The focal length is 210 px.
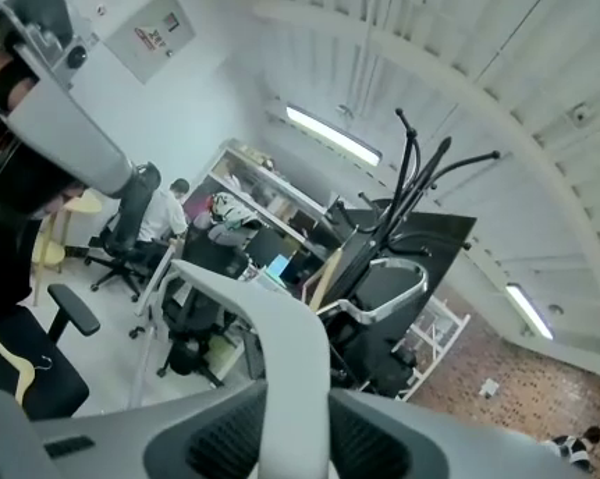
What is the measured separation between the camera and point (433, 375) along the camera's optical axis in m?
3.330

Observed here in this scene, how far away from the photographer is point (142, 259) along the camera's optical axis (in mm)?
1572

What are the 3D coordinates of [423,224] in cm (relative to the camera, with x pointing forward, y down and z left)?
(79.7, -7.2, -50.5)

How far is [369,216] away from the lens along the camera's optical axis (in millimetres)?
1170

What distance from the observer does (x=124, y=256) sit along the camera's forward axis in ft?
4.759

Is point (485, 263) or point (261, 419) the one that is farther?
point (485, 263)

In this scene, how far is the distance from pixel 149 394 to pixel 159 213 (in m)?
1.456

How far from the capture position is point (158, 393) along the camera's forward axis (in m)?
0.957

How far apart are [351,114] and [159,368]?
8.441 ft

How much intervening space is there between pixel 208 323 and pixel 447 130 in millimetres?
2501

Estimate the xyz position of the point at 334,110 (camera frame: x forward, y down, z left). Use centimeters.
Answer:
(247.6, -161.6, -42.6)

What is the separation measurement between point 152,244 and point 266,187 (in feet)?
6.577

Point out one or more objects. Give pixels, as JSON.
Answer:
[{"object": "white hanger", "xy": [27, 369]}]

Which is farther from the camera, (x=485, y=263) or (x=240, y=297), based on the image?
(x=485, y=263)

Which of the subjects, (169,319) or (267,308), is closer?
(267,308)

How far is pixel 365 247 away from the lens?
0.480 meters

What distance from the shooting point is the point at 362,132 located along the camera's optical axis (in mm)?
2506

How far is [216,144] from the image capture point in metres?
2.608
